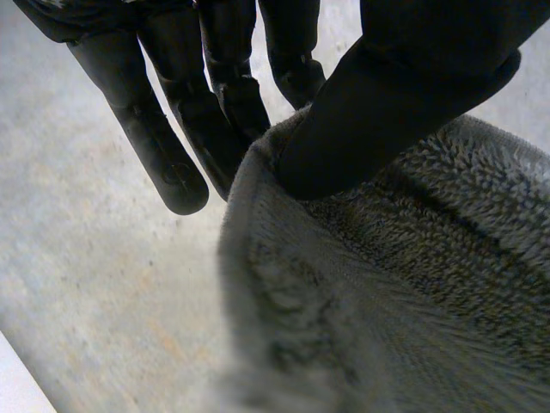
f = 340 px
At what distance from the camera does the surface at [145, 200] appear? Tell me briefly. Around 31 inches.
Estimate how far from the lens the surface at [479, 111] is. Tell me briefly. Approximately 34 inches.
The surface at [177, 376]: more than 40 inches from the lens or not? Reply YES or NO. NO
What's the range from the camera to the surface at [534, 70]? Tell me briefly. Roughly 36 inches.
